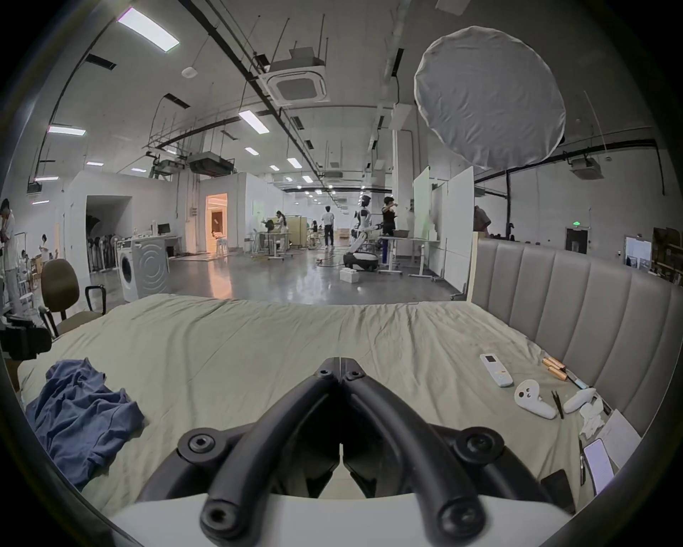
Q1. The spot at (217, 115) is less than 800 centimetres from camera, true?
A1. Yes.

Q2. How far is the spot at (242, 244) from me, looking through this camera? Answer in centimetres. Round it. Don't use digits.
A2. Six hundred fifty-eight centimetres.

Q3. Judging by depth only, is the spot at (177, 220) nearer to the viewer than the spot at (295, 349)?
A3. No.

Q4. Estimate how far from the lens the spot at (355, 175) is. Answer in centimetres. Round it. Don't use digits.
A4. Seven hundred twenty centimetres.

